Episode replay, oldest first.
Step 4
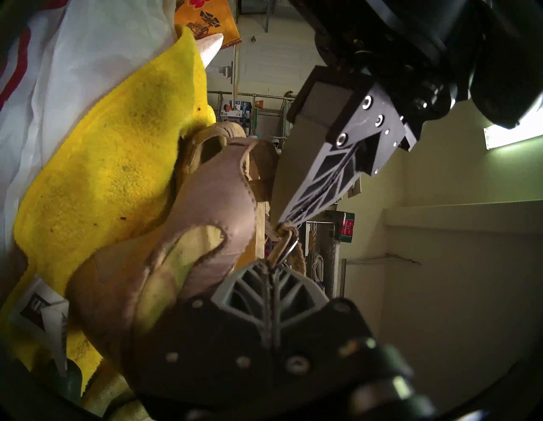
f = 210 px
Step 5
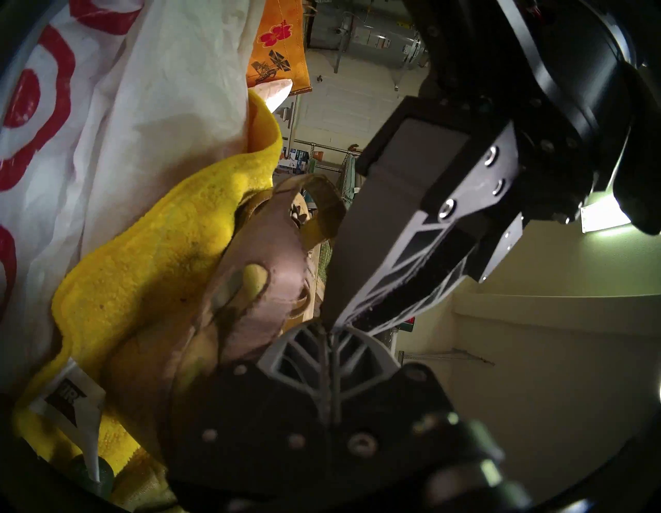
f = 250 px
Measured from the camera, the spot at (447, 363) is 2.59 m away.
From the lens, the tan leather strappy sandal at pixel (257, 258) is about 0.09 m away.
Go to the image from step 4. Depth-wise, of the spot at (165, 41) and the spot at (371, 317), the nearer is the spot at (165, 41).
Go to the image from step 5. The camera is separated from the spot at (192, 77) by 0.10 m.
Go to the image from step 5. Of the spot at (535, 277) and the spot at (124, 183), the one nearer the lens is the spot at (124, 183).
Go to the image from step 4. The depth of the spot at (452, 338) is 1.62 m.
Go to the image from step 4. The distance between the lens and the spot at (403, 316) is 2.30 m.
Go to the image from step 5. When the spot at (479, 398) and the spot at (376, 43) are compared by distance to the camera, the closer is the spot at (479, 398).
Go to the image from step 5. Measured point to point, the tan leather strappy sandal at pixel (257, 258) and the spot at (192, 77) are 0.09 m apart.
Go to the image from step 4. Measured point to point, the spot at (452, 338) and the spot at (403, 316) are 0.71 m apart.
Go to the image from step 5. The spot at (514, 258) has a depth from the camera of 2.34 m.
